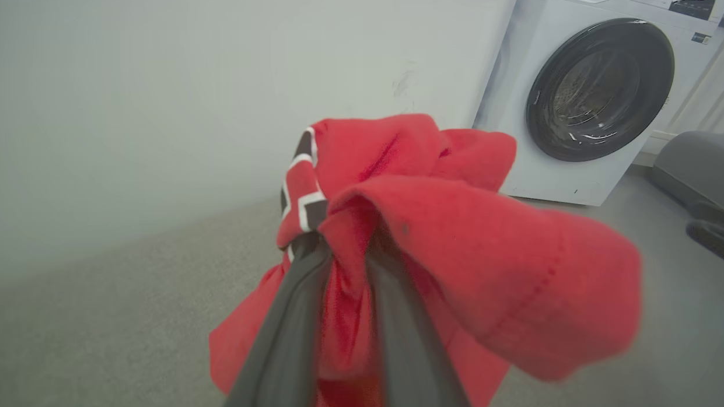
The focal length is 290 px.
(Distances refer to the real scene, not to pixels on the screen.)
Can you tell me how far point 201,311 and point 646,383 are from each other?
422 millimetres

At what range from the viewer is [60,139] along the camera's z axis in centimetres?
34.4

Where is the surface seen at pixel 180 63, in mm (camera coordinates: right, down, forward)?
(-256, -198, 388)

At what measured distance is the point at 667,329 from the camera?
0.317 metres

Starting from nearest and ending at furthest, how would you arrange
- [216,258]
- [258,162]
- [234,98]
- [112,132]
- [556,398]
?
[556,398] → [216,258] → [112,132] → [234,98] → [258,162]

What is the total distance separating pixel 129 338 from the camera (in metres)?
0.217

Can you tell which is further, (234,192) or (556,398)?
(234,192)

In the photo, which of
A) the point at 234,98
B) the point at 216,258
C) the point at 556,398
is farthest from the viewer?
the point at 234,98

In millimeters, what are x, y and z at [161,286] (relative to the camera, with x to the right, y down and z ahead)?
(-187, 77, 262)

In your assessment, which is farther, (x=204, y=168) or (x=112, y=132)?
(x=204, y=168)

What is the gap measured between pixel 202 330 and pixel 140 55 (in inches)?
14.19

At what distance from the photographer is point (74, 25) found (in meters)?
0.301

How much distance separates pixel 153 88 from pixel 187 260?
0.861 feet

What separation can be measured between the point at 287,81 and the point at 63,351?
461mm

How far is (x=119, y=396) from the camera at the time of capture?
0.185 m

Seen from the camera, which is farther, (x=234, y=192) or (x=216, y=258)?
(x=234, y=192)

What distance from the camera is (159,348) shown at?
215 millimetres

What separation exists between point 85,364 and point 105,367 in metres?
0.015

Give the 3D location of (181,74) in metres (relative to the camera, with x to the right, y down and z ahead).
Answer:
(-0.260, -0.185, 0.396)

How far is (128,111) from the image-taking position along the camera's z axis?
37.7 centimetres

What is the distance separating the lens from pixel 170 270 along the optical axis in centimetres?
27.9

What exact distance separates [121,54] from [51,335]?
1.080 feet

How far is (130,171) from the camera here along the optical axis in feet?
1.363
